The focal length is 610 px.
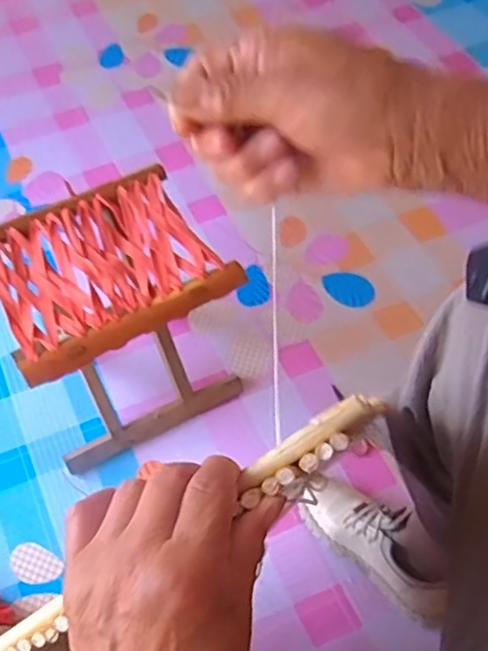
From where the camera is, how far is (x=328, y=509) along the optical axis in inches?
30.83

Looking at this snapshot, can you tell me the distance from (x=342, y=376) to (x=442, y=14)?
859mm

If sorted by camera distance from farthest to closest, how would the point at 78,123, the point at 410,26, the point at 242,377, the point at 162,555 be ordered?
the point at 410,26 > the point at 78,123 > the point at 242,377 > the point at 162,555

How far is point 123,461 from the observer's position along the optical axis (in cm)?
85.4

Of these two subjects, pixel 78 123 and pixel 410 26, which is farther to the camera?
pixel 410 26

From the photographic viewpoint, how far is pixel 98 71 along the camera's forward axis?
135.0 cm

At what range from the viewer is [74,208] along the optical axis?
791 millimetres

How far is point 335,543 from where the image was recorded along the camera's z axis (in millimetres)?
775

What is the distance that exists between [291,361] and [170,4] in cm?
93.4

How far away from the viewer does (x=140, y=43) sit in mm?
1423

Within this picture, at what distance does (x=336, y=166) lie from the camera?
315 millimetres

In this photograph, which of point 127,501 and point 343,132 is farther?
point 343,132

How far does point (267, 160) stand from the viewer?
0.317m

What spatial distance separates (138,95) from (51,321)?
774 millimetres

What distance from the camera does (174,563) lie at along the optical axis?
215mm

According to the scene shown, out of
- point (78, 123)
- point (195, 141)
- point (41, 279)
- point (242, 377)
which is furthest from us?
point (78, 123)

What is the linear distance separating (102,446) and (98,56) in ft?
2.948

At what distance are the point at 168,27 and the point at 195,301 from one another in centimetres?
94.9

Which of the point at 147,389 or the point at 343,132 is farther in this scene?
the point at 147,389

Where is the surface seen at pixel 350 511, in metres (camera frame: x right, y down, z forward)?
(0.133, 0.235, 0.756)

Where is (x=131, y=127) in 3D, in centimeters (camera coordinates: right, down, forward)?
(-22.6, -37.7, 127.5)

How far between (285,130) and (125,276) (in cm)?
45.8

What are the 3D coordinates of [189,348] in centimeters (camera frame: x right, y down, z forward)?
(-8.7, 3.9, 97.7)
